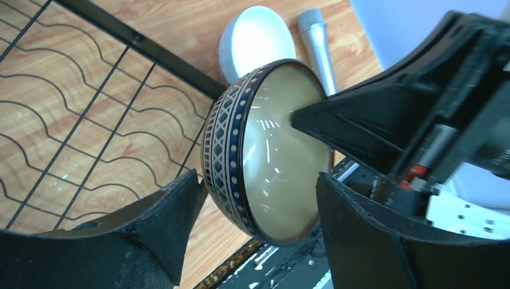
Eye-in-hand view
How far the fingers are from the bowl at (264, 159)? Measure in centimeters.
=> 4 centimetres
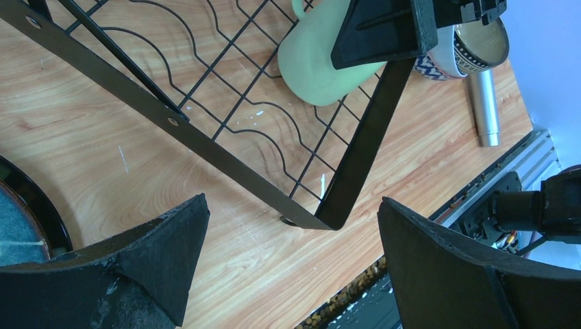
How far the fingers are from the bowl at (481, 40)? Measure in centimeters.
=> 35 centimetres
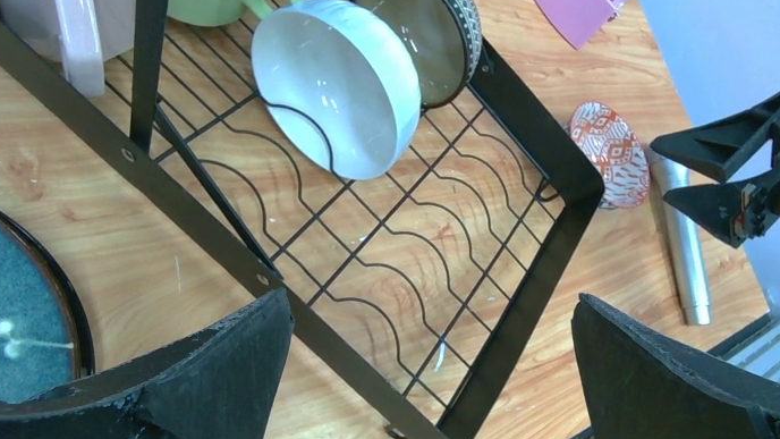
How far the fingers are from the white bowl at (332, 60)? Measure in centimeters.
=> 24 centimetres
